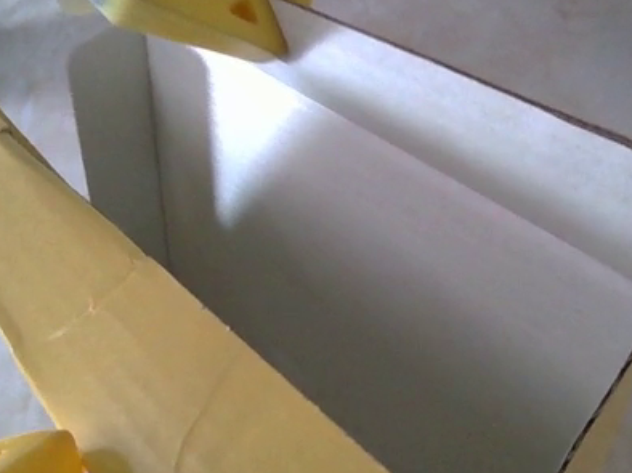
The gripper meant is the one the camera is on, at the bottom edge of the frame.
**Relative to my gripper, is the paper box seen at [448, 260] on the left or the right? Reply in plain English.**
Relative to the gripper, the paper box seen at [448, 260] is on the right.

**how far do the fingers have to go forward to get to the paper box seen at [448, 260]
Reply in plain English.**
Ignoring sideways offset, the paper box seen at [448, 260] is ahead of the fingertips along the gripper's pointing direction by 0.049 m.

